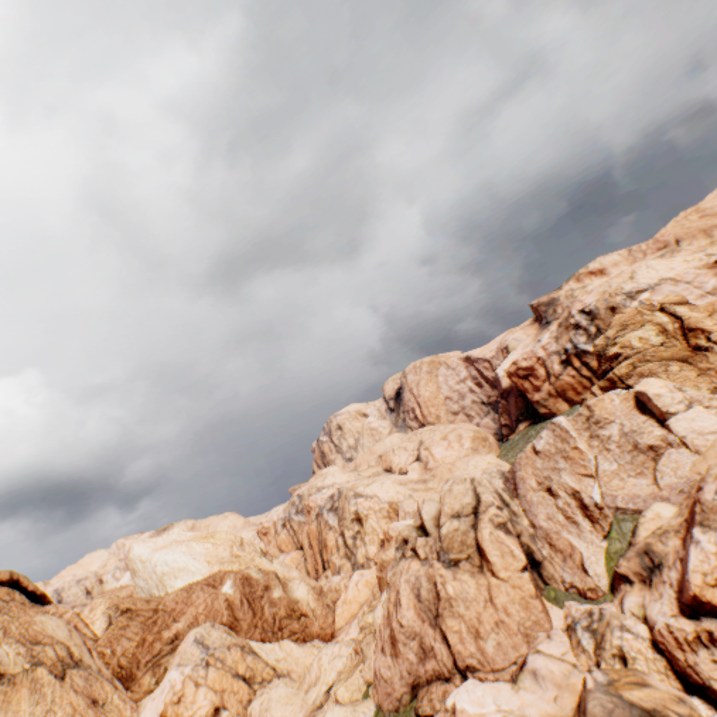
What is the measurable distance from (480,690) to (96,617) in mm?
67772

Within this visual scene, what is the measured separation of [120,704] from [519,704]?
3334cm

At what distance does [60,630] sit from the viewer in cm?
3925

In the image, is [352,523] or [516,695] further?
[352,523]

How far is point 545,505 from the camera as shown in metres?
27.0

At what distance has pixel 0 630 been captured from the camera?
34.1 metres

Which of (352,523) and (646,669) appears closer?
(646,669)

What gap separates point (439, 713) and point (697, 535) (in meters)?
13.9

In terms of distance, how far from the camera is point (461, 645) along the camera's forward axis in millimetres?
25266

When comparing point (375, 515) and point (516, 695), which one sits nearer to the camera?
point (516, 695)

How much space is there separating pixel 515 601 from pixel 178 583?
45851mm

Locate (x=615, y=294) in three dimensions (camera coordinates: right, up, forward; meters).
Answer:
(39.34, 10.11, 73.31)

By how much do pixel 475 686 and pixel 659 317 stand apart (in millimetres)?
22985

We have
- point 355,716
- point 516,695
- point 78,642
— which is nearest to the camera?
point 516,695

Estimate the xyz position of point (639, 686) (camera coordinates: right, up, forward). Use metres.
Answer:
(10.04, -11.80, 18.14)

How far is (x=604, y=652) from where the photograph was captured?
20.2 metres

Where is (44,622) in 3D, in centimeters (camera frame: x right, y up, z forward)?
(-2729, -2278, 3836)

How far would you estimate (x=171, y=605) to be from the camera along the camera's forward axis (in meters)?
46.8

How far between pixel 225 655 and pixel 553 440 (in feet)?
111

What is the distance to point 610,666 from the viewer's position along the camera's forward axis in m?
19.8

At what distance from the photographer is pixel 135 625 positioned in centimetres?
4477

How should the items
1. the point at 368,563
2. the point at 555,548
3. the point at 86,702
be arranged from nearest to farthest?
the point at 555,548, the point at 86,702, the point at 368,563

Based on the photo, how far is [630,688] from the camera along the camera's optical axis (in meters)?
18.1
